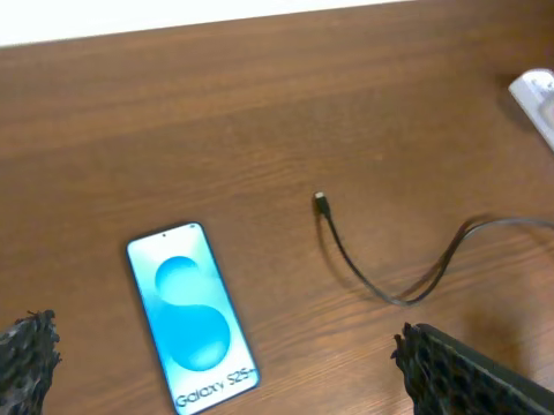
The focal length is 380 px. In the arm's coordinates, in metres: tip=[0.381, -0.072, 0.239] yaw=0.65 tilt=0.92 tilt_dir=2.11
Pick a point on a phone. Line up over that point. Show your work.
Phone: pixel (204, 355)
Where the gripper would land: (190, 375)
Gap right in the image ≈ 0.011 m
Gap up in the image ≈ 0.016 m
Image right, in the arm's axes = (cos(yaw), sin(yaw)) = (cos(0.65), sin(0.65)) = (0.796, 0.605)
Image up, in the arm's axes = (-sin(yaw), cos(yaw)) = (-0.605, 0.796)
Move = gap right · image right + gap up · image up = 0.011 · (0.796, 0.605) + 0.016 · (-0.605, 0.796) = (-0.001, 0.019) m
New position = tip + move = (0.381, -0.072) + (-0.001, 0.019) = (0.380, -0.053) m
Distance to move = √((-0.001)² + 0.019²) = 0.019 m
Lined up before the move (within 0.02 m)? 0.019 < 0.02, so yes
